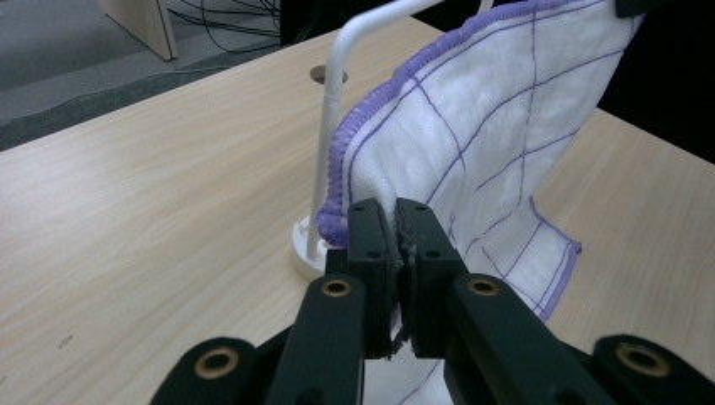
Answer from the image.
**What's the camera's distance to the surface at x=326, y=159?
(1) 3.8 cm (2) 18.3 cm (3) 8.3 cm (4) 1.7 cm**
2

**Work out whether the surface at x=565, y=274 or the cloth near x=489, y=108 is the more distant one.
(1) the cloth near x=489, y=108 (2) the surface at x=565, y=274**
2

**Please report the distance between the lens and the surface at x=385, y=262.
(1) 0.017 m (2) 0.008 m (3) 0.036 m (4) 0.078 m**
4

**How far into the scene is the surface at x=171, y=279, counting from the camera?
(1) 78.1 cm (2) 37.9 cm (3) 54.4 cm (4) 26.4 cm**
4

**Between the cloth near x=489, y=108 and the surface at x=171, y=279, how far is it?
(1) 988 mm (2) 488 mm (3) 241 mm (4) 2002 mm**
3

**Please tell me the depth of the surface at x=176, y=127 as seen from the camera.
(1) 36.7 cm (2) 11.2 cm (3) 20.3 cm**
1

